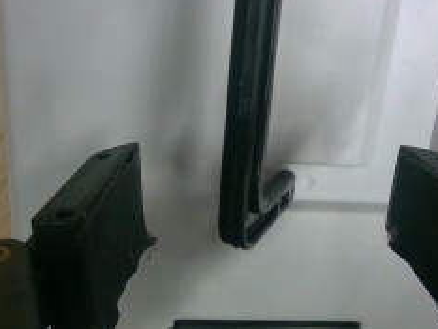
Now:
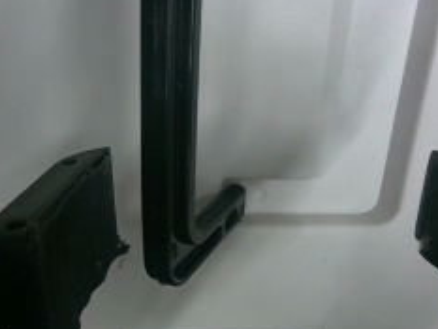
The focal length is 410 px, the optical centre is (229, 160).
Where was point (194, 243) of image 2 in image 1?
[260, 212]
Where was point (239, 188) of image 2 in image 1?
[290, 174]
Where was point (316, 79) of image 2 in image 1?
[366, 71]
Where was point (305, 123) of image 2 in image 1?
[353, 112]
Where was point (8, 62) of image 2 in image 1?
[84, 45]
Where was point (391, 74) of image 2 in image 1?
[436, 69]
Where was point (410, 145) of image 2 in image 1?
out of view
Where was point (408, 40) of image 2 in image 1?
out of view
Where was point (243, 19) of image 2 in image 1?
[301, 13]
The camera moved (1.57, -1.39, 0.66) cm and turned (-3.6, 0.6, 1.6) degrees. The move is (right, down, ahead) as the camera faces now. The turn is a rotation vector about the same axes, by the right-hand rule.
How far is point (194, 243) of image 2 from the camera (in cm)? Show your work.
In image 1: (260, 212)
Lens distortion: small
Corrected for the turn = (260, 212) rotated by (3.6, -0.6, -1.6) degrees = (257, 185)
Disparity in x = 257 − 194 = 63 px
Pixels from centre = 257 − 229 = 28 px
Depth = (focal length × move right − pixels from centre × move ahead) ÷ disparity = (410 × 1.57 − 28 × 0.66) ÷ 63 = (643.7 − 18.48) ÷ 63 = 625.22 ÷ 63 = 9.9 cm
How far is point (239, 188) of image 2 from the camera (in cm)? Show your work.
In image 1: (290, 174)
Lens distortion: small
Corrected for the turn = (290, 174) rotated by (3.6, -0.6, -1.6) degrees = (286, 147)
Disparity in x = 286 − 239 = 47 px
Pixels from centre = 286 − 229 = 57 px
Depth = (focal length × move right − pixels from centre × move ahead) ÷ disparity = (410 × 1.57 − 57 × 0.66) ÷ 47 = (643.7 − 37.62) ÷ 47 = 606.08 ÷ 47 = 12.9 cm
